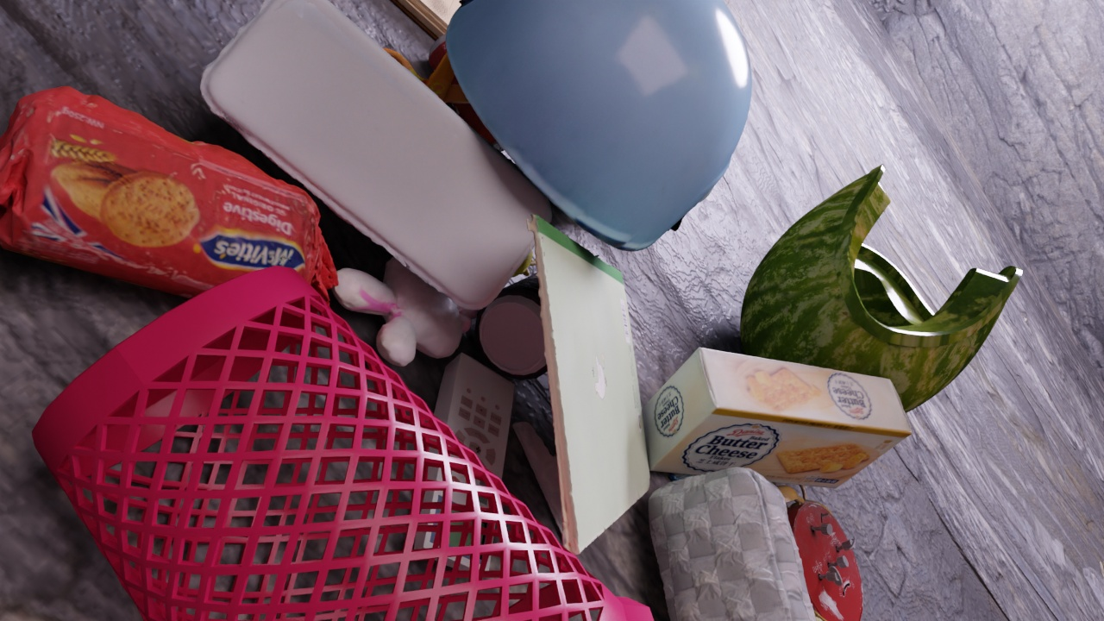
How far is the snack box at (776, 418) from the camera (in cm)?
66.9
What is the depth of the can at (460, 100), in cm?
65.6
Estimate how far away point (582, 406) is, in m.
0.529
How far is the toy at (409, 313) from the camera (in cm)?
52.3
